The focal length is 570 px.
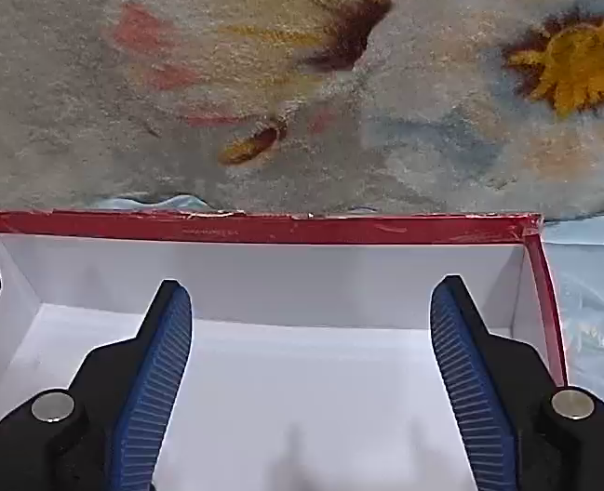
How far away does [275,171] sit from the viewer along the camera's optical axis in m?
0.37

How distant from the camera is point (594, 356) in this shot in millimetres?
286

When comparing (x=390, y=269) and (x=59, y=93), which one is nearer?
(x=390, y=269)

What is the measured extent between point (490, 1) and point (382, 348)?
0.639 feet

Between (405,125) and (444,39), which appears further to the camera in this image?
(405,125)

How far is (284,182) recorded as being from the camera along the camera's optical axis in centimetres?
37.6

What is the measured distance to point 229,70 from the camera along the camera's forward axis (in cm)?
30.9

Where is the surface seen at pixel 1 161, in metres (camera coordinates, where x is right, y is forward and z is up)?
(-0.240, 0.413, 0.059)

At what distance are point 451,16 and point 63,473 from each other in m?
0.26

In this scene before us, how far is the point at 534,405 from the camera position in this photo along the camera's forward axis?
8.2 centimetres

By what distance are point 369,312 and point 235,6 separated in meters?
0.18

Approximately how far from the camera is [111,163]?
1.309ft

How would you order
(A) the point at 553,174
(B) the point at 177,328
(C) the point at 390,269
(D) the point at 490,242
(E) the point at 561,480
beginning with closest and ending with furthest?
1. (E) the point at 561,480
2. (B) the point at 177,328
3. (D) the point at 490,242
4. (C) the point at 390,269
5. (A) the point at 553,174

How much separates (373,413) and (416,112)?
16.8 centimetres

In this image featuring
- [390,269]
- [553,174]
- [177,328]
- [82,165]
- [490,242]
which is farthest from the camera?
[82,165]

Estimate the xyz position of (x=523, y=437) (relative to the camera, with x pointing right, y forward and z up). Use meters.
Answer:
(0.032, 0.077, -0.029)

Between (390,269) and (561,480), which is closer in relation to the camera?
(561,480)

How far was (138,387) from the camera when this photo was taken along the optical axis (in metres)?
0.09

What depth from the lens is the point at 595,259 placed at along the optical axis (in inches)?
12.53

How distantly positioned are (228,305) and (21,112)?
0.670 ft

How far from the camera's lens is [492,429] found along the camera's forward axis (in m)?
0.08

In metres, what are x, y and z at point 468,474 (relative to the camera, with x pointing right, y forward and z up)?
(0.080, 0.261, -0.115)

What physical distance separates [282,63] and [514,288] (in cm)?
17.2
